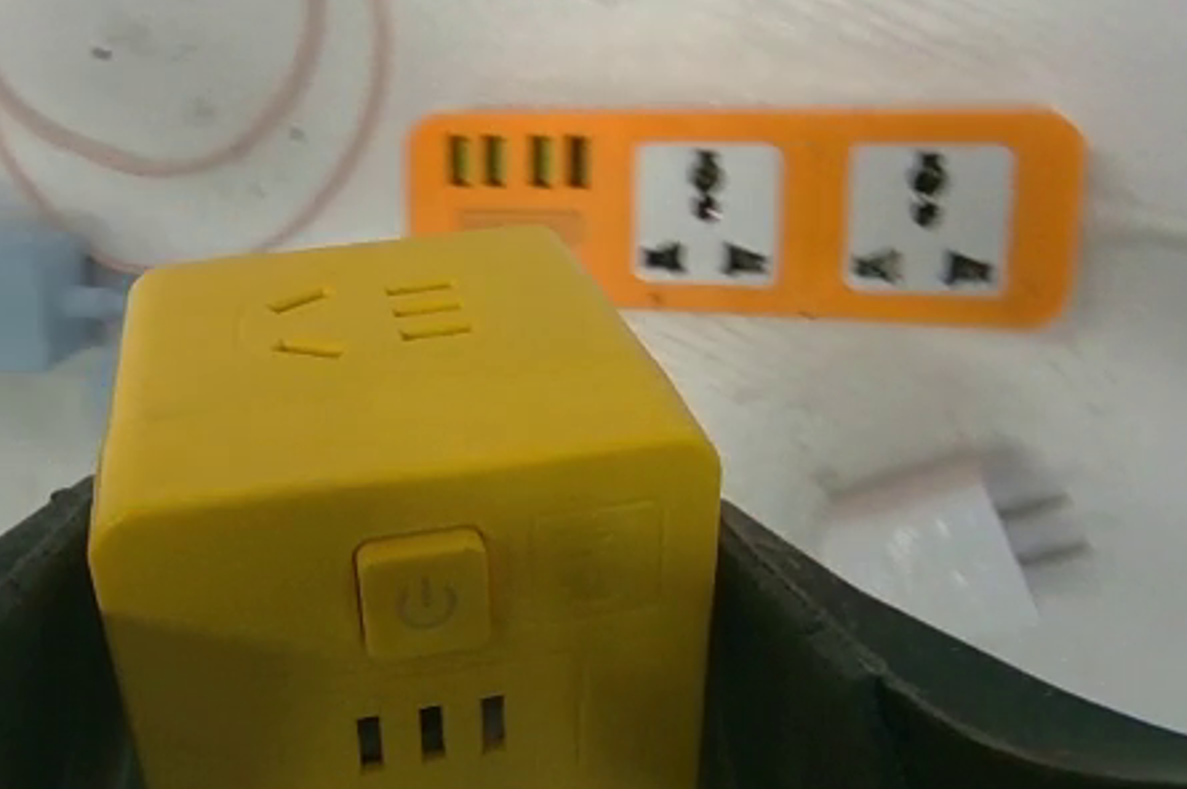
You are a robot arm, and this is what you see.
The span of the orange power strip from edge to edge is 4.8 cm.
The overall length of the orange power strip works out to 15.6 cm.
Between the orange power strip and the yellow cube plug, the one closer to the camera is the yellow cube plug.
